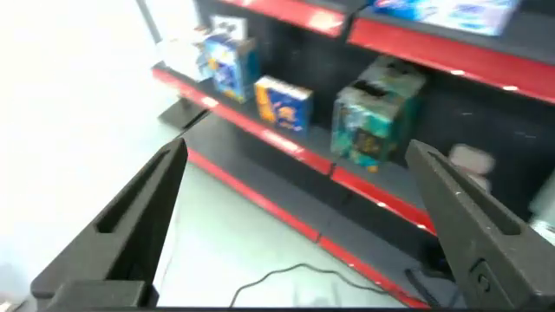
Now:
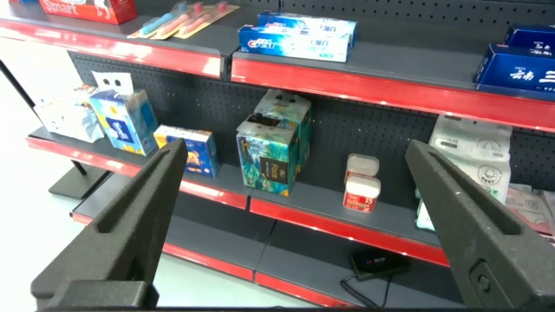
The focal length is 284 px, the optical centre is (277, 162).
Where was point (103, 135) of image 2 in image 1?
[208, 77]
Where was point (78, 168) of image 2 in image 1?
[182, 102]
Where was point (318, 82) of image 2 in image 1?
[451, 57]
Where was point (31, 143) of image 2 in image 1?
[153, 74]
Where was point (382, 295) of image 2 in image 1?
[449, 297]
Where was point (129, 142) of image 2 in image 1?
[231, 87]
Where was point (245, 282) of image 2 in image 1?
[309, 241]
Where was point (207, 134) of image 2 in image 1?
[306, 93]
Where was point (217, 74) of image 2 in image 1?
[335, 33]
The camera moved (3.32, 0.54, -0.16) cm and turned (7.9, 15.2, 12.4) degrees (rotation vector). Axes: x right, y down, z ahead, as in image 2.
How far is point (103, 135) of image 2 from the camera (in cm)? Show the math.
In image 1: (208, 77)
Lens distortion: small
Without the rotation = (208, 77) rotated by (-7.9, -15.2, -12.4) degrees = (110, 138)
Disparity in x = 110 − 103 = 7 px, too small to triangulate
Depth ≈ 91.8 cm
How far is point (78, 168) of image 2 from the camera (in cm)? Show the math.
In image 1: (182, 102)
Lens distortion: small
Without the rotation = (182, 102) rotated by (-7.9, -15.2, -12.4) degrees = (82, 170)
Disparity in x = 82 − 78 = 4 px, too small to triangulate
Depth ≈ 132.2 cm
